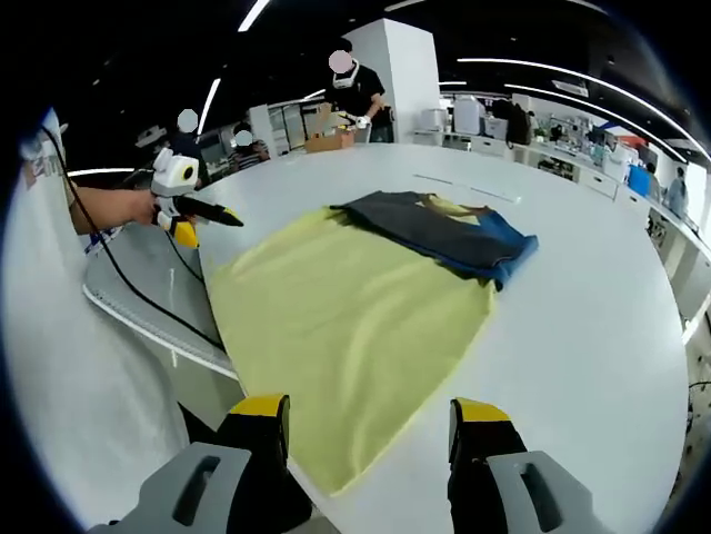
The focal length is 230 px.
**Question:** I'd like to know the distance between point (x=402, y=325) and point (x=447, y=404).
[A] 8.3 centimeters [B] 4.0 centimeters
**Answer:** [A] 8.3 centimeters

**Question:** is point (x=278, y=319) more distant from the lens than point (x=447, y=404)
[A] No [B] Yes
**Answer:** [B] Yes

**Question:** When you look at this picture and think about how far things are from the camera, which would you say is nearer, point (x=370, y=211) or point (x=402, y=325)?
[A] point (x=402, y=325) [B] point (x=370, y=211)
**Answer:** [A] point (x=402, y=325)

**Question:** what depth is point (x=190, y=233) at
[A] 13.4 centimeters [B] 54.2 centimeters [C] 26.9 centimeters
**Answer:** [C] 26.9 centimeters

**Question:** Report the point-to-point distance between point (x=251, y=359) and point (x=278, y=319).
[A] 2.7 centimeters [B] 5.3 centimeters
**Answer:** [B] 5.3 centimeters

**Question:** Which is the far one, point (x=251, y=359) or point (x=353, y=237)?
[A] point (x=251, y=359) [B] point (x=353, y=237)
**Answer:** [B] point (x=353, y=237)

